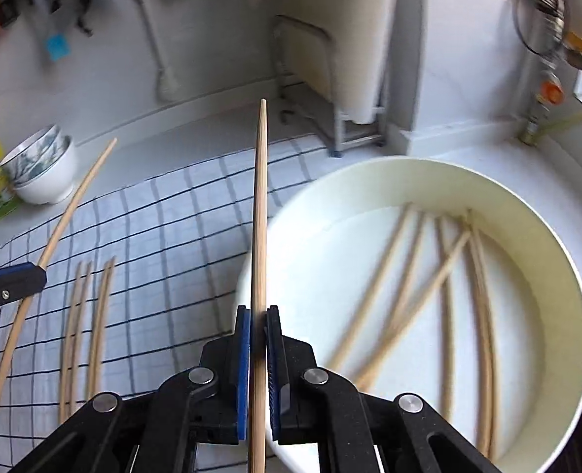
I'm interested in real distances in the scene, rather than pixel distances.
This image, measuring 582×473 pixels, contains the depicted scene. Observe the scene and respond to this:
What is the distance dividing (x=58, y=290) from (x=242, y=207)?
0.846 ft

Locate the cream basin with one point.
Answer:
(569, 305)

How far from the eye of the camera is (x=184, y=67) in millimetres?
432

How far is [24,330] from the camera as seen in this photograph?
0.838 feet

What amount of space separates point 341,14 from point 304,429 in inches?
14.02

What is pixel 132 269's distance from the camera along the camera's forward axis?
30.6 cm

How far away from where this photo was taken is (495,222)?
0.259m

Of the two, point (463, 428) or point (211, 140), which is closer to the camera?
point (463, 428)

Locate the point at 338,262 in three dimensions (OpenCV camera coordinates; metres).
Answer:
(0.042, 0.023, 0.266)

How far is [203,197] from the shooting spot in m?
0.363

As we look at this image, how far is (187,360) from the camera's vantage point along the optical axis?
24.2cm

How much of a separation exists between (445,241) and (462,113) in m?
0.232

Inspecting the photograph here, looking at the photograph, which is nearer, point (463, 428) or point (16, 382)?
point (463, 428)

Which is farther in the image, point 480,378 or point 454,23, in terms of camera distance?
point 454,23

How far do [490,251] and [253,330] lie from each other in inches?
10.41

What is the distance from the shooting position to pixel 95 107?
416 mm

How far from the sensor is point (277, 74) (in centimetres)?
49.7

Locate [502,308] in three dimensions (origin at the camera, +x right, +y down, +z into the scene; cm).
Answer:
(19.6, 6.2, 22.3)
